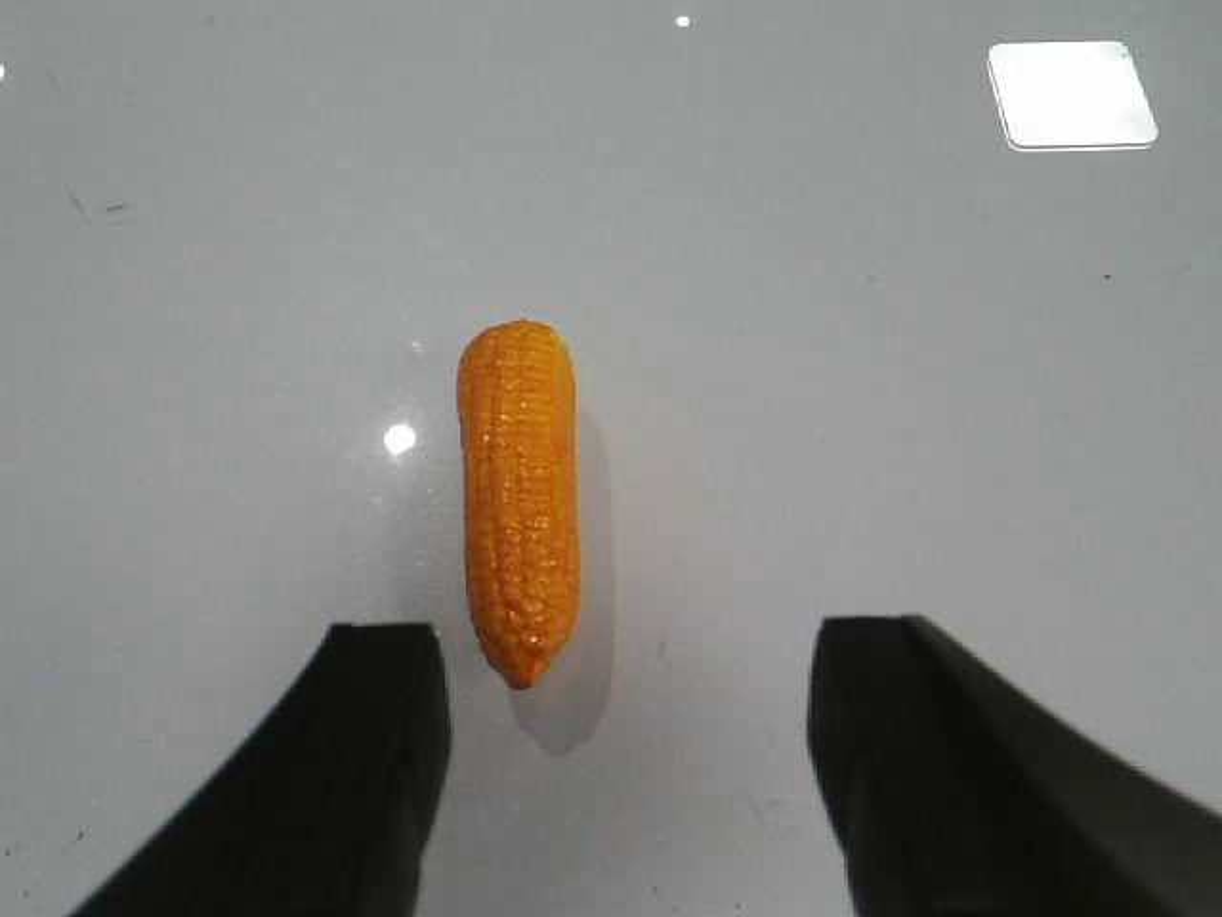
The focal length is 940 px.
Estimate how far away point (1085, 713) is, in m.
0.315
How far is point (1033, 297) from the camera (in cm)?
40.0
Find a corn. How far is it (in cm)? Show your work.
Pixel: (516, 371)
Edge pixels: (515, 321), (524, 686)
Size in the image = √((524 - 515)² + (686 - 321)²) = 365 px
Real size ≈ 13.2 cm
Depth = focal length · real size / size in the image = 940 · 13.2 / 365 = 34.0 cm
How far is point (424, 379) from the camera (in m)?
0.391
